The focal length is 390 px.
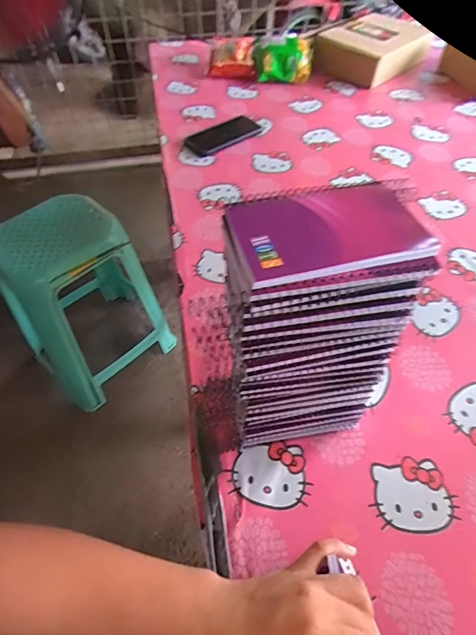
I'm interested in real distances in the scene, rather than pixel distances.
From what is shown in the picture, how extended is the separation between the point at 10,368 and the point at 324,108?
144.7cm

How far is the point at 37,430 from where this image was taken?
1275 mm

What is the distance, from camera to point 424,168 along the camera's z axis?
787 millimetres

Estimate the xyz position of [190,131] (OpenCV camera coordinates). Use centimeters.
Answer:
(-10.1, -39.9, 84.7)

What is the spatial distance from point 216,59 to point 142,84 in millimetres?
382

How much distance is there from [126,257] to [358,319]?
3.158 ft

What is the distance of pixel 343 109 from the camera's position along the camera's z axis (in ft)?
3.070

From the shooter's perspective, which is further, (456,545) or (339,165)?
(339,165)

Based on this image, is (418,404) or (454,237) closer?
(418,404)

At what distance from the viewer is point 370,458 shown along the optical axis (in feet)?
1.456

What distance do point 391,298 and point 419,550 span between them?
0.278 metres

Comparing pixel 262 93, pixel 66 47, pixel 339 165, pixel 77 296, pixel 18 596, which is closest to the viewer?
pixel 18 596

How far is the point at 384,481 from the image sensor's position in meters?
0.428

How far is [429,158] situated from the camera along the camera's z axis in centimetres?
80.9

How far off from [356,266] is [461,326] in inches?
15.21

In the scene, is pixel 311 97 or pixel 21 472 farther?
pixel 21 472

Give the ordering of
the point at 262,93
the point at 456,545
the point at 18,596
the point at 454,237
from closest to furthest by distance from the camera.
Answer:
1. the point at 18,596
2. the point at 456,545
3. the point at 454,237
4. the point at 262,93

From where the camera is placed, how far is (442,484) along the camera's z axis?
428 mm

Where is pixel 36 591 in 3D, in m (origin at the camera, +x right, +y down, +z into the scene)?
(-0.138, 0.187, 0.269)

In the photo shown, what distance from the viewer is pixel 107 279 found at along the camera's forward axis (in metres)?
1.521

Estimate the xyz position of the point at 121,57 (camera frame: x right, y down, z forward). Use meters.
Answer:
(-0.354, -0.788, 1.197)

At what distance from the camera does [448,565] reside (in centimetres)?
38.3

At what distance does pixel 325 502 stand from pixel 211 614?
0.616ft
